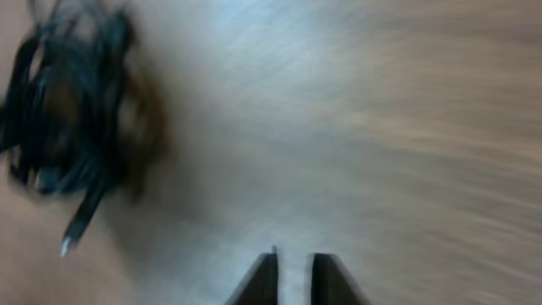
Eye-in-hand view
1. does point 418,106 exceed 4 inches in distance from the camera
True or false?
True.
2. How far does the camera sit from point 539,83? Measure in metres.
0.139 metres from the camera.
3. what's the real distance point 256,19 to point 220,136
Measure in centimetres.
About 7.1 centimetres apart.
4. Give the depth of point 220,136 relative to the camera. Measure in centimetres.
Somewhere near 23.3 centimetres.
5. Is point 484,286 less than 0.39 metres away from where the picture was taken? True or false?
True.
